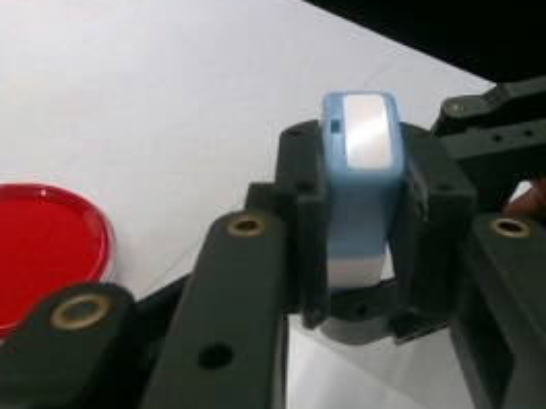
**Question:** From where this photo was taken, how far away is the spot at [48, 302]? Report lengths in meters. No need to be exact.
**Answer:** 0.06 m

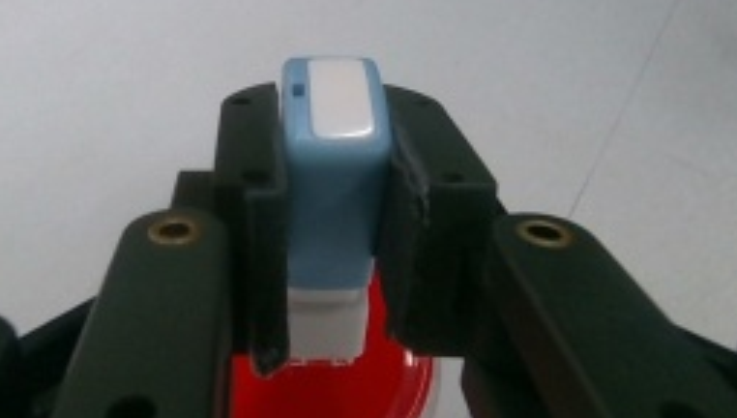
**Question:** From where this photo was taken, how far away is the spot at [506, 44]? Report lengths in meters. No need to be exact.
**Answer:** 0.26 m

